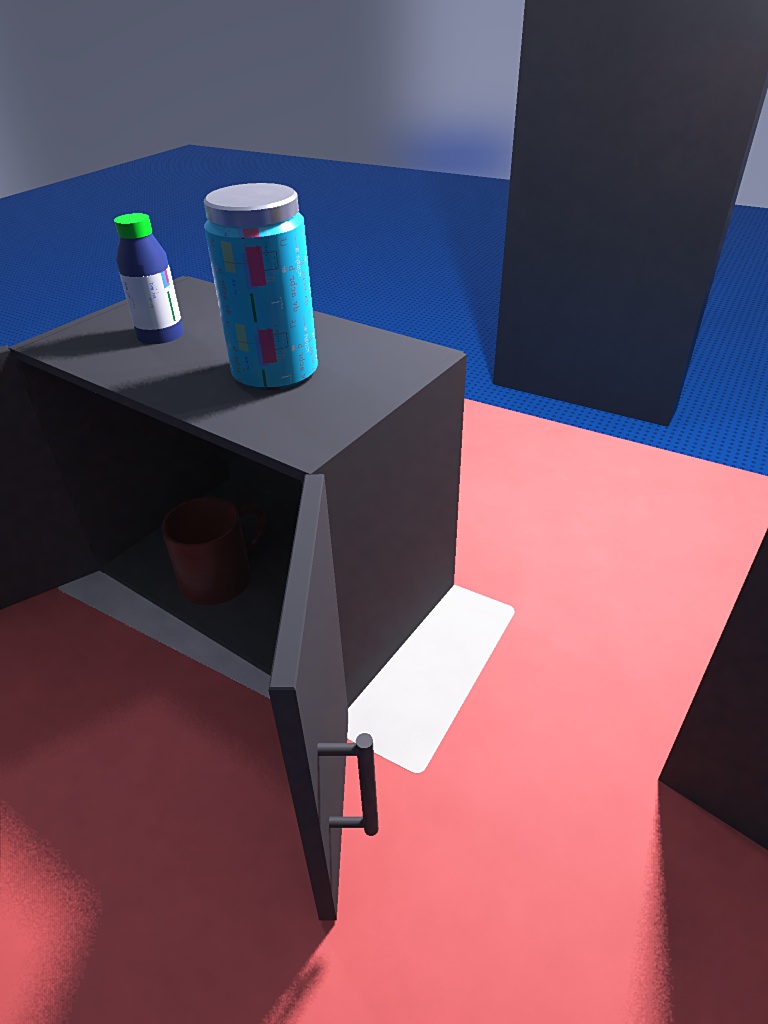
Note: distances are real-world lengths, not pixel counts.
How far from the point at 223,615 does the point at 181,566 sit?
0.244 ft

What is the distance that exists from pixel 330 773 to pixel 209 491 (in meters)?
0.548

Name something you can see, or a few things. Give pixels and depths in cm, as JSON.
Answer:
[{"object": "jar", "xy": [262, 283], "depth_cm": 52.1}]

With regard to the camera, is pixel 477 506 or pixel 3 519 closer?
pixel 3 519

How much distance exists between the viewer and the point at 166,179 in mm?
5085

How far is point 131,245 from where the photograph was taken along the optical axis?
61.0 cm

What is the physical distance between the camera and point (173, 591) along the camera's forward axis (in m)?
0.809

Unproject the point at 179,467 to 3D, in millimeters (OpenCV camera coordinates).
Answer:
(-270, -59, 895)

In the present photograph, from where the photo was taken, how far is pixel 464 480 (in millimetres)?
983

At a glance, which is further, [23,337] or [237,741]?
[23,337]

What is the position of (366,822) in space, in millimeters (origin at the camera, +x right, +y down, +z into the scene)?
(-12, 221, 483)

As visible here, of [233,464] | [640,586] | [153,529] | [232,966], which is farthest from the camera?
[233,464]

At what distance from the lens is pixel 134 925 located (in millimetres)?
538

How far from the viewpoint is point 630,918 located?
53.3 cm

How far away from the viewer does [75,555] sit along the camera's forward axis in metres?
0.821

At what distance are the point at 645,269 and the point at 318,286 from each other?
1.755m

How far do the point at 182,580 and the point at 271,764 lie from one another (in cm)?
24.3

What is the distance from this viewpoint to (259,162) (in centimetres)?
543.8
